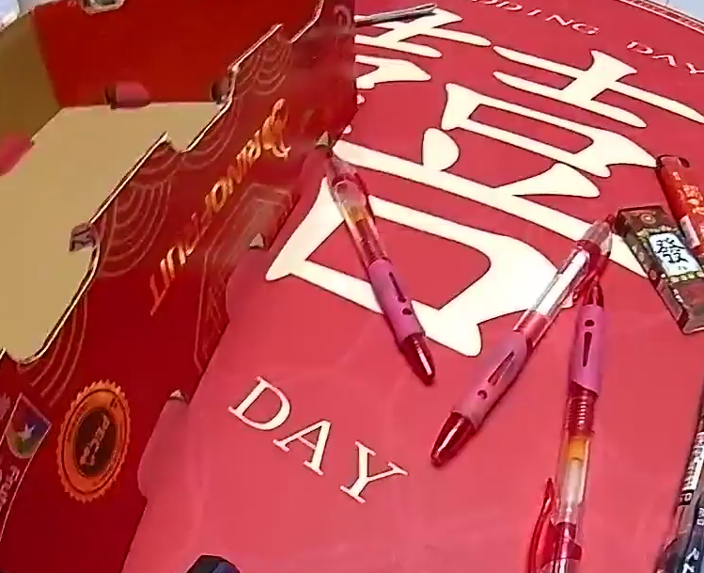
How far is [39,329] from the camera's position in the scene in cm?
23.2

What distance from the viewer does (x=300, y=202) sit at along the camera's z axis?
0.281m

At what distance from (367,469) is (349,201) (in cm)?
13.2

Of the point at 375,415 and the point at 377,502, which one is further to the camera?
the point at 375,415

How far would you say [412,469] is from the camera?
18.1 centimetres

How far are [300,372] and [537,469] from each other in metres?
0.092

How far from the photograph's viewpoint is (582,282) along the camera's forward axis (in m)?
0.231

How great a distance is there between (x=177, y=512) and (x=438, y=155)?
0.731ft

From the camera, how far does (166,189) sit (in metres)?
0.169

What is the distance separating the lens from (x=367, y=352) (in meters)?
0.216

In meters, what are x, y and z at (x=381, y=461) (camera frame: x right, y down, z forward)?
(0.009, 0.057, 0.183)

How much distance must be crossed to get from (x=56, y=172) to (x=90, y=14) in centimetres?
10.0

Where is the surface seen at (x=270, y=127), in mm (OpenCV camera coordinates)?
(-34, -64, 226)

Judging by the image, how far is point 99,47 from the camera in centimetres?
32.3

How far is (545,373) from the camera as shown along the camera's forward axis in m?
0.205

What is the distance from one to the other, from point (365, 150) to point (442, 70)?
12.2cm

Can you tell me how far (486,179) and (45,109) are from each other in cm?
31.1

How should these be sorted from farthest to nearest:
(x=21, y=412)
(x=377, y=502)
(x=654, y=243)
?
(x=654, y=243)
(x=377, y=502)
(x=21, y=412)

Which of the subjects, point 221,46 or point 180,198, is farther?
point 221,46

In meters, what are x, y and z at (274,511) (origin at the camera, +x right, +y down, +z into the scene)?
(-0.027, 0.069, 0.173)

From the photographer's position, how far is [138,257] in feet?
0.533

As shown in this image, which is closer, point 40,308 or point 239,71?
point 239,71

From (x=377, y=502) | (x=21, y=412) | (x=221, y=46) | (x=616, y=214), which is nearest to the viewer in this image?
(x=21, y=412)
